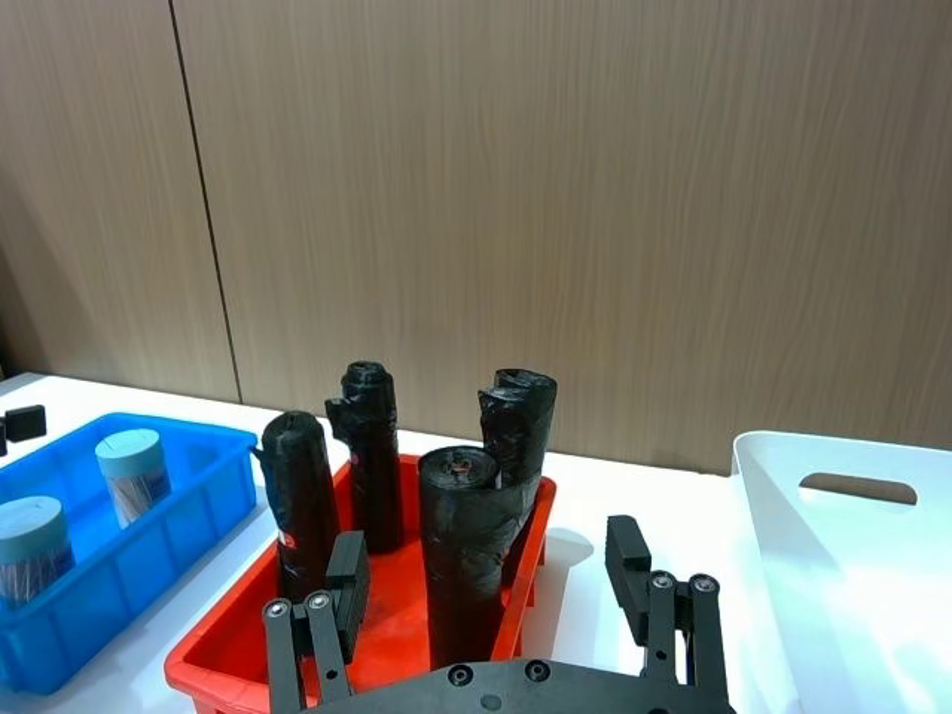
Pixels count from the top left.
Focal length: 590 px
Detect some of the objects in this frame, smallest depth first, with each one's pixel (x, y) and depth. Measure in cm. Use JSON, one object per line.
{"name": "black plastic bag roll", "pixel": [469, 524], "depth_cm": 30.3}
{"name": "red plastic bin", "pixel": [220, 664], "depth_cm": 33.9}
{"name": "black plastic bag roll", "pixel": [296, 472], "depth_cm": 34.7}
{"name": "blue plastic bin", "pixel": [116, 573], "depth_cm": 40.2}
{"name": "black plastic bag roll", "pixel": [516, 412], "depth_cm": 41.1}
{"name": "white plastic tray", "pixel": [860, 591], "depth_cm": 44.0}
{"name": "black plastic bag roll", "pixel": [365, 418], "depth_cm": 44.1}
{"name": "clear toothpick container", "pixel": [133, 464], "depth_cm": 48.7}

